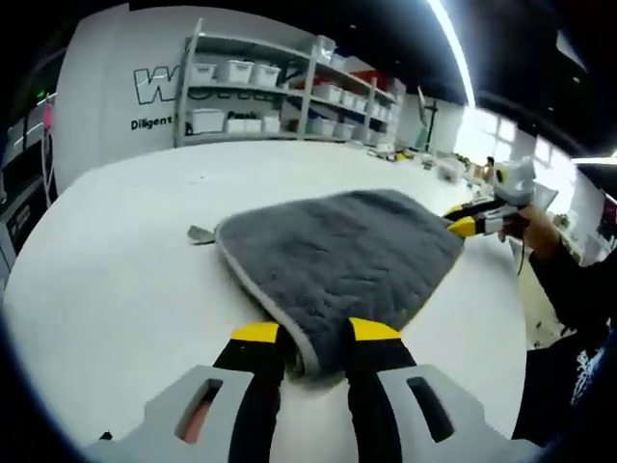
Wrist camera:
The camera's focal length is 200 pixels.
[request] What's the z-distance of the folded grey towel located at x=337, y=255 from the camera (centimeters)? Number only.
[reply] 16.5
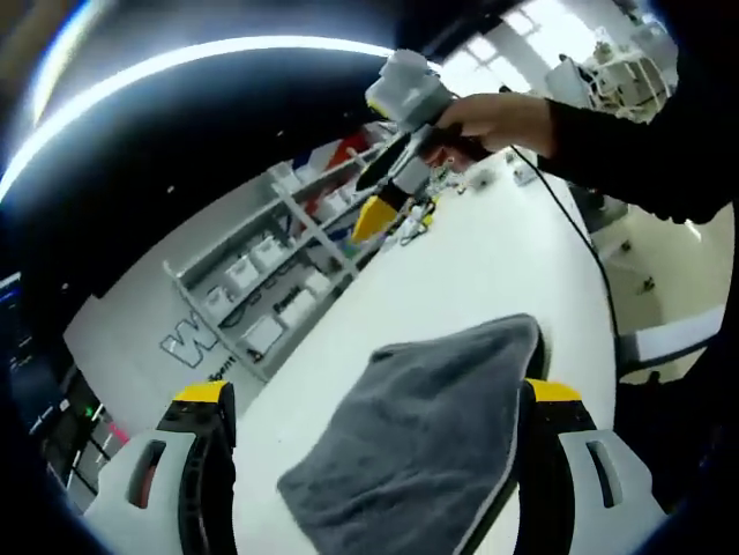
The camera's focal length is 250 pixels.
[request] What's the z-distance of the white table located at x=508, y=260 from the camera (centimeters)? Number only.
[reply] 40.7
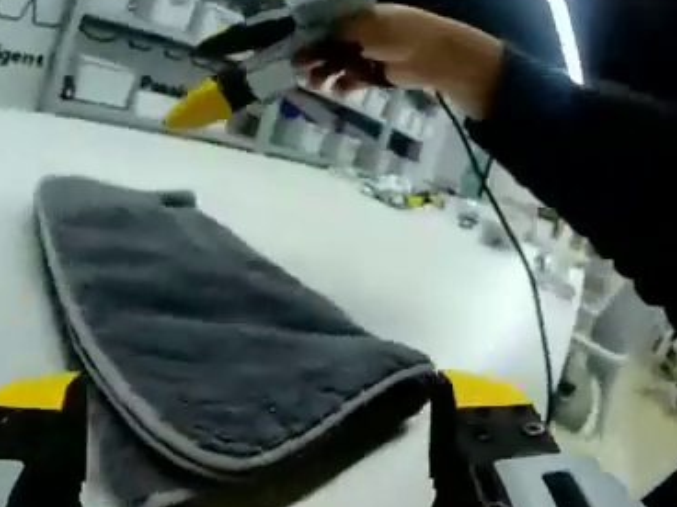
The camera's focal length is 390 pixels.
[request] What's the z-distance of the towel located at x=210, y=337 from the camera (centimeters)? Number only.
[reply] 16.6
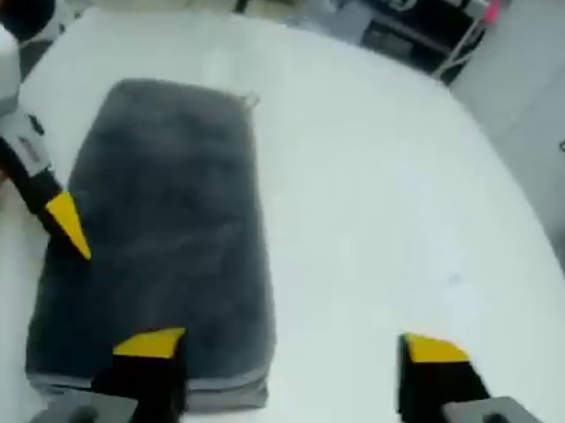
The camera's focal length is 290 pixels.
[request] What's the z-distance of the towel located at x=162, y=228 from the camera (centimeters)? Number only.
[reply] 20.9
